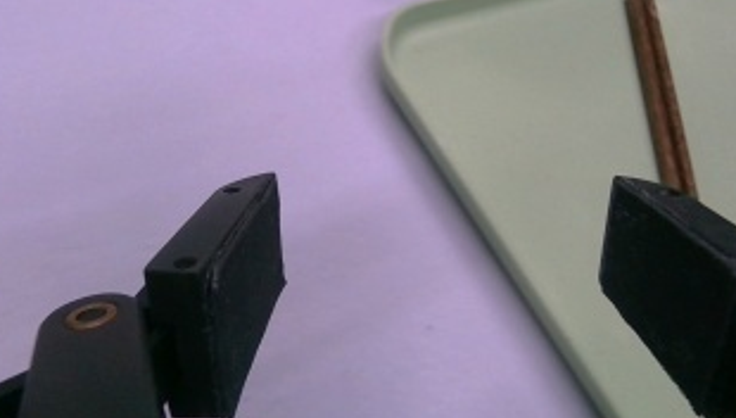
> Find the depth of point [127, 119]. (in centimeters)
18.0 cm
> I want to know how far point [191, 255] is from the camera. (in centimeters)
7.3 cm
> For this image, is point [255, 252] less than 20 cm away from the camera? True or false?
true
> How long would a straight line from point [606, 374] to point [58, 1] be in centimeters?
23.8 cm
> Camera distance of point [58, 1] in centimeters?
19.5 cm
